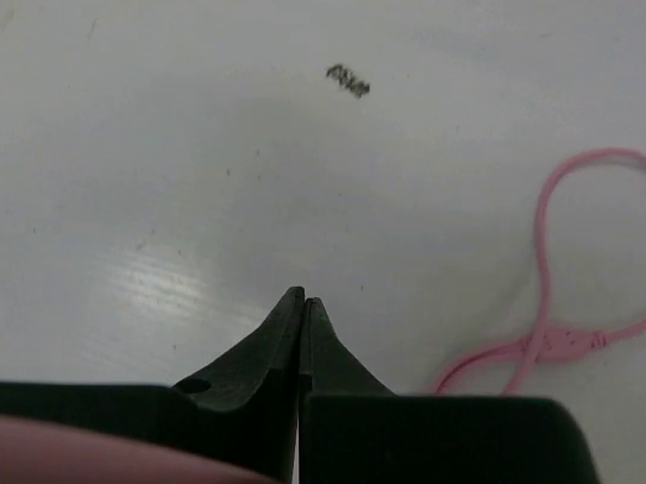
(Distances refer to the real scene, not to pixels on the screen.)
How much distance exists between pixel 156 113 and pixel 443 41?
0.175m

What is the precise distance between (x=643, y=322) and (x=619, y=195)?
65 mm

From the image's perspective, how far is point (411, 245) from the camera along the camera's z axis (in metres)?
0.240

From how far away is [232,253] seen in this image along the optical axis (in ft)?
0.816

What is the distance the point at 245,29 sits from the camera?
291 millimetres

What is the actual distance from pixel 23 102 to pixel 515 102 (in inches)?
11.73

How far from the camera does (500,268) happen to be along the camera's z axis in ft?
0.762

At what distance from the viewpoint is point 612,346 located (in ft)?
0.709

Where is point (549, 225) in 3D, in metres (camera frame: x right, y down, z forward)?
(0.114, -0.008, 0.236)

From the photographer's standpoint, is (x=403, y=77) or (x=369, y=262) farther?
(x=403, y=77)

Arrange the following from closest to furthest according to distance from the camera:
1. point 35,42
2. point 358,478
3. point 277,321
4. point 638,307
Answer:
point 358,478 → point 277,321 → point 638,307 → point 35,42

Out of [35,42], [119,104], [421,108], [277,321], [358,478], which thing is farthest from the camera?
[35,42]

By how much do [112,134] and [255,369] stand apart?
0.240 meters

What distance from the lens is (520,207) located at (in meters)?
0.240

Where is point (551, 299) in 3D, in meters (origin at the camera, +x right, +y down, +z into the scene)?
(0.111, 0.028, 0.225)

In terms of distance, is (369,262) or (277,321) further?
(369,262)

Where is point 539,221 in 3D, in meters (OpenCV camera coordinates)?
(0.110, -0.010, 0.237)

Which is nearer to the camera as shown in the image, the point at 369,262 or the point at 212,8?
the point at 369,262

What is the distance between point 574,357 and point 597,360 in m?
0.011

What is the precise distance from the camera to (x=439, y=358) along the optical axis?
223 millimetres

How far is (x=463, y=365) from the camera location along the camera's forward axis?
0.220 meters

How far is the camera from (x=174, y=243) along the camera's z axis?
0.254 meters

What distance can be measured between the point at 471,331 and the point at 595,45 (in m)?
0.179
